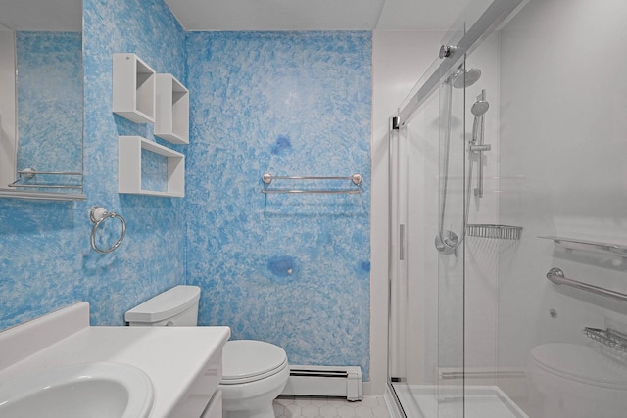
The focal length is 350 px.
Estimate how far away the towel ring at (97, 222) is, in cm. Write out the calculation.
Edges: (101, 206), (101, 254)
Real size ≈ 17.6 cm
Size in pixels = 254 - 206 = 48 px
Depth = focal length · real size / size in pixels = 350 · 17.6 / 48 = 128.3 cm
